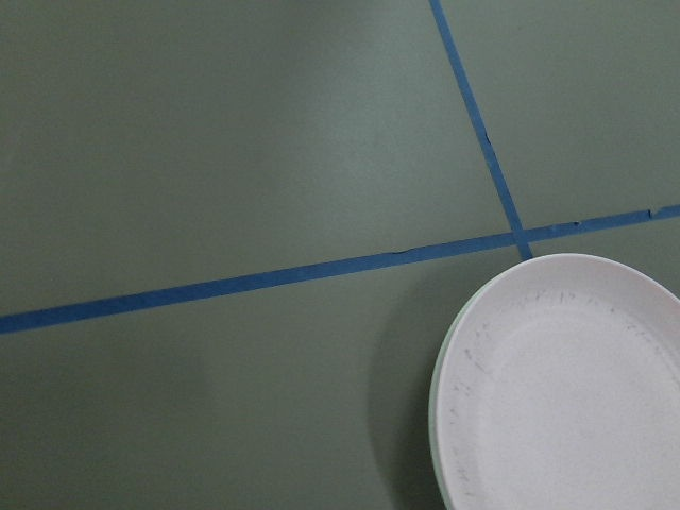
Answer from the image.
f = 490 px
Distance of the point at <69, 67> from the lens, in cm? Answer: About 32.7 cm from the camera.
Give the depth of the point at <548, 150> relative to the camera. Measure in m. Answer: Somewhere near 0.397 m.
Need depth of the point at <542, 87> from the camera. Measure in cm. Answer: The depth is 41.7 cm.
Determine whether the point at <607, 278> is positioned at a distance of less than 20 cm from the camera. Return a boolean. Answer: false
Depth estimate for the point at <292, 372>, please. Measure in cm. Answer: About 29.9 cm from the camera.
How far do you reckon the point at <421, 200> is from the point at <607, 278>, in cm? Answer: Just about 13.5 cm.
